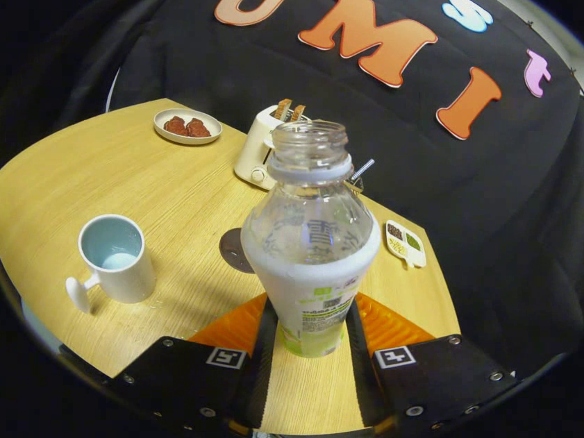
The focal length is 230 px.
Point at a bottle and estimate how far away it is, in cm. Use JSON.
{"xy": [310, 231], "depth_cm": 7.9}
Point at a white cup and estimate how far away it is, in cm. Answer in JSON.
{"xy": [128, 274], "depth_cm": 16.0}
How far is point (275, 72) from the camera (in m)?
0.592
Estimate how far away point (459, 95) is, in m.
0.523
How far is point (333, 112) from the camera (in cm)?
63.6
